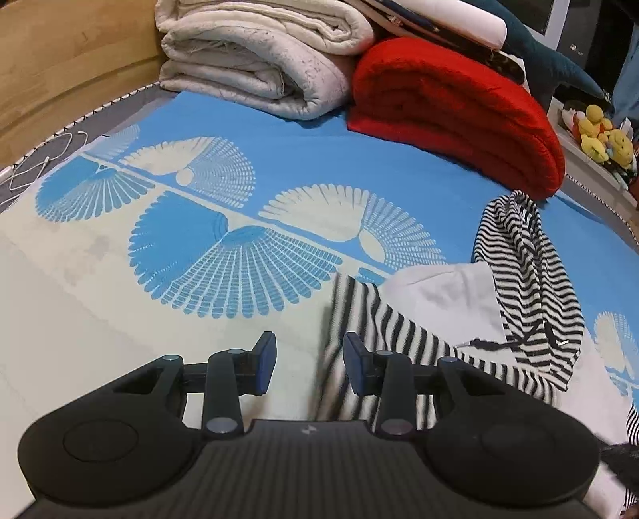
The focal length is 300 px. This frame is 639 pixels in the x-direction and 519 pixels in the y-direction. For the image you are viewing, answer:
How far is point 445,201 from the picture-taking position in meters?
0.50

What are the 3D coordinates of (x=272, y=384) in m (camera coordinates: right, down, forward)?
(-0.035, 0.104, 0.251)

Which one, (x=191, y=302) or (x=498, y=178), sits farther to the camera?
(x=498, y=178)

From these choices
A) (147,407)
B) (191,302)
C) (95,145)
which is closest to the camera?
(147,407)

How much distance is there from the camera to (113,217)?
35.2cm

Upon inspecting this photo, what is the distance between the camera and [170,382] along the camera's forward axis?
0.252 ft

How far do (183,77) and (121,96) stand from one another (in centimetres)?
19.6

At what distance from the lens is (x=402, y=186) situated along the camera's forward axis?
0.50 metres

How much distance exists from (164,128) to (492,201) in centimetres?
69.1

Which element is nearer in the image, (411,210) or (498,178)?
(411,210)

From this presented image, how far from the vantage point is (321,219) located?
0.41 metres

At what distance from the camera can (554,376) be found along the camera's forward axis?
28.0cm

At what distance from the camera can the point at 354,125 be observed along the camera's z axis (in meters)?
0.63

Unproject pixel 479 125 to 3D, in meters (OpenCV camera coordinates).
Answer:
(0.362, -0.308, 0.518)

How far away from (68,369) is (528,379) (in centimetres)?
50.8

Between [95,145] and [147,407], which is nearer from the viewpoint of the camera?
[147,407]

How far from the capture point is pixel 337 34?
52.4 cm

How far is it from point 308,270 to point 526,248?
15.25 inches

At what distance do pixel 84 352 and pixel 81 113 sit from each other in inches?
26.75

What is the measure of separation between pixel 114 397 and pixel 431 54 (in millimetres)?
712

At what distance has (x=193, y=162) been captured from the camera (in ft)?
1.50

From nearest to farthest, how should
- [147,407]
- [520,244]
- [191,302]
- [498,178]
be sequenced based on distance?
[147,407] < [191,302] < [520,244] < [498,178]

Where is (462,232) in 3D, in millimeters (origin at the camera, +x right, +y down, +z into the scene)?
(246, -59, 446)
